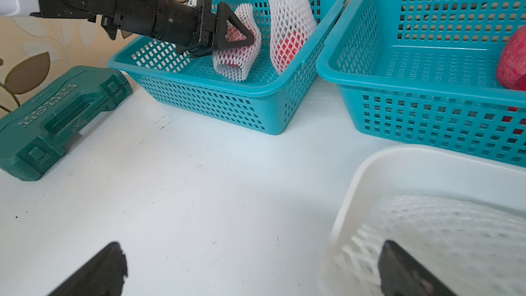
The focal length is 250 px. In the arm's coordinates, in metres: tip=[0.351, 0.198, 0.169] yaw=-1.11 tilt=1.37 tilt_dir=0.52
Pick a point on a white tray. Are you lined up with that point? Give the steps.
White tray: pixel (390, 157)
Spot straight below the gripper: below the image
Error right in the image ≈ 0.104 m
Error up in the image ≈ 0.116 m
Image right, in the arm's axes = (cos(yaw), sin(yaw)) = (cos(-1.11), sin(-1.11)) = (0.445, -0.896)
Image up, in the arm's axes = (-sin(yaw), cos(yaw)) = (0.896, 0.445)
Move = error right * image right + error up * image up = 0.104 * (0.445, -0.896) + 0.116 * (0.896, 0.445) = (0.150, -0.042) m
Target = tip + move = (0.351, 0.198) + (0.150, -0.042) = (0.501, 0.156) m
Distance to move = sqrt(0.150^2 + (-0.042)^2) = 0.156 m
Lined up (within 0.02 m)? 0.156 >= 0.02, so no
